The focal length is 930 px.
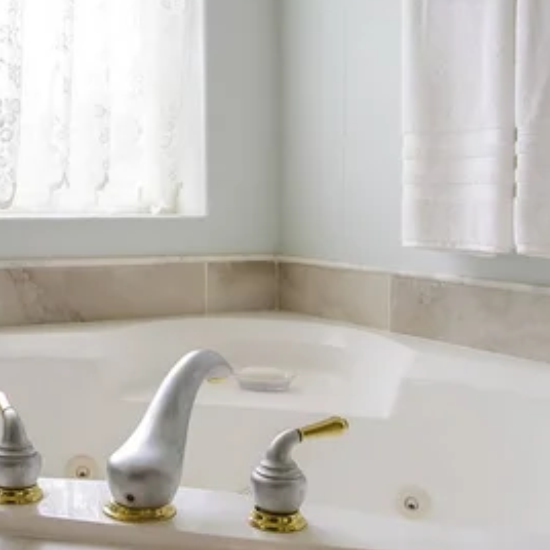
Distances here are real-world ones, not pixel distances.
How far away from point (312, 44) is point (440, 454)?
107 centimetres

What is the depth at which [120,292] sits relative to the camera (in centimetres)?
220

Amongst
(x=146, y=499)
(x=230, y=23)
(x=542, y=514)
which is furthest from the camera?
(x=230, y=23)

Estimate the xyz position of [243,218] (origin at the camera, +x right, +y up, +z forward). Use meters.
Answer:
(-0.08, 0.15, 2.42)

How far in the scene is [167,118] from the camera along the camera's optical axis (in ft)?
7.55

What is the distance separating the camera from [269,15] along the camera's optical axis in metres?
2.42

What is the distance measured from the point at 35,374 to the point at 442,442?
0.80m

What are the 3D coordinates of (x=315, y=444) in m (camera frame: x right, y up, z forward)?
(0.07, -0.31, 1.82)

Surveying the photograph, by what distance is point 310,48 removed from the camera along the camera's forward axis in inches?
91.5

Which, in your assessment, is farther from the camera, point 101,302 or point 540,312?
point 101,302

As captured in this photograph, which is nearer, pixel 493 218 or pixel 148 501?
pixel 148 501

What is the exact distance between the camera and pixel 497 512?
168 centimetres

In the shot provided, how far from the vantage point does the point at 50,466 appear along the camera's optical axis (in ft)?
6.02

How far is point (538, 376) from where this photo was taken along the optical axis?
1721mm

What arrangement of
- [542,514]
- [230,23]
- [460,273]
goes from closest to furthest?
[542,514] → [460,273] → [230,23]

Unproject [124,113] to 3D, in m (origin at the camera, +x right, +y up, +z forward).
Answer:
(-0.37, 0.40, 2.24)

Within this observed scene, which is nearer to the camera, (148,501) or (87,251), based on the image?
(148,501)

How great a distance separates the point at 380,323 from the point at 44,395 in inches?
30.1

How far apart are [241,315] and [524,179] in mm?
886

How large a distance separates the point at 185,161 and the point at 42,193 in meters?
0.41

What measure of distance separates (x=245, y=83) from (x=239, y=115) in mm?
90

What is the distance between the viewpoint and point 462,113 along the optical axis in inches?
71.1

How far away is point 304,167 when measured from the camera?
238cm
